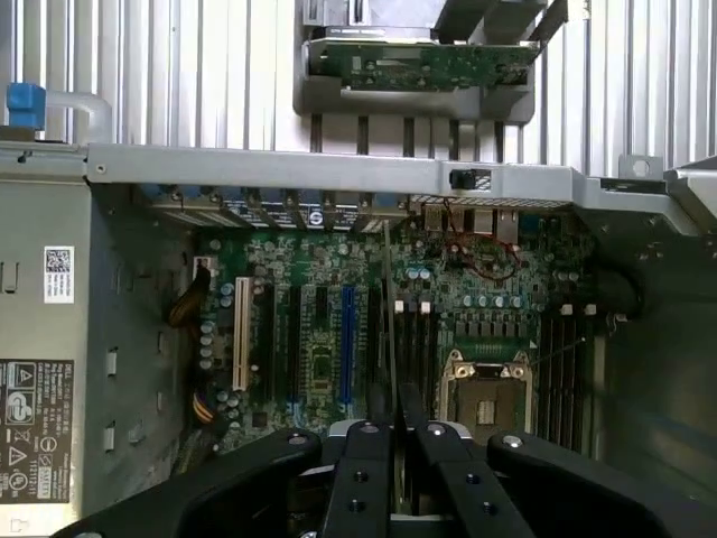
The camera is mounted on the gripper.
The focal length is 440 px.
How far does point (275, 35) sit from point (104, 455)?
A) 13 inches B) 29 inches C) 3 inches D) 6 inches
A)
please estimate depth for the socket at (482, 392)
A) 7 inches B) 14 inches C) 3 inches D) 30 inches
B)
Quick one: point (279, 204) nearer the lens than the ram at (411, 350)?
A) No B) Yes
B)
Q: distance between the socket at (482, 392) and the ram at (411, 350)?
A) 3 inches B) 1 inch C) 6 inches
A)
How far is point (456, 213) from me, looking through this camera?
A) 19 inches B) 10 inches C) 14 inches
C)
